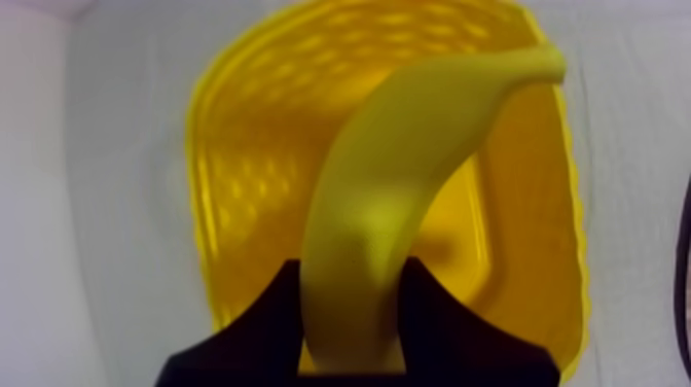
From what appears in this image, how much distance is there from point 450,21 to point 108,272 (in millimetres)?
428

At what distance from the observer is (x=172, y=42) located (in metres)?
0.351

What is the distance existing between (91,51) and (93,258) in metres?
0.255

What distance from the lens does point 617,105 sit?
23.5 cm

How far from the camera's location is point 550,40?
9.81 inches

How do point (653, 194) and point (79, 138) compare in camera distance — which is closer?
point (653, 194)

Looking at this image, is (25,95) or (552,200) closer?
(552,200)

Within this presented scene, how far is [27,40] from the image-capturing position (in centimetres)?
38.7

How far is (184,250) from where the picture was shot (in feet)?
1.161

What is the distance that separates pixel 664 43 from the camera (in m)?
0.217

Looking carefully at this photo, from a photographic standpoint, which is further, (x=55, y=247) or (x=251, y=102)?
(x=55, y=247)

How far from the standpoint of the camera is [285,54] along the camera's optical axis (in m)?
0.214

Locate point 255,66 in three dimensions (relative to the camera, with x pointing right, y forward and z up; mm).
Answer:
(-51, 213, 74)

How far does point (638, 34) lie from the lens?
224mm

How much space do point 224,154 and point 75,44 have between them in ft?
1.224

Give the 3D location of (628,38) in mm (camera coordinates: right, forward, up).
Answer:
(216, 227, 120)

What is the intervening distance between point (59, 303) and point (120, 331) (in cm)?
11.0

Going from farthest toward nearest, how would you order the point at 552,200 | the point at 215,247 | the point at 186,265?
the point at 186,265, the point at 215,247, the point at 552,200

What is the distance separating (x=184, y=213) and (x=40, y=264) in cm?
25.3

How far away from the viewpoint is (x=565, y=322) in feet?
0.523

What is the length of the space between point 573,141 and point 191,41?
13.52 inches

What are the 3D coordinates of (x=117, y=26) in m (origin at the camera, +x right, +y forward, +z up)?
(-0.266, 0.378, 0.199)

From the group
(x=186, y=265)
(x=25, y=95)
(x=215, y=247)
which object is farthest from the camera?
(x=25, y=95)
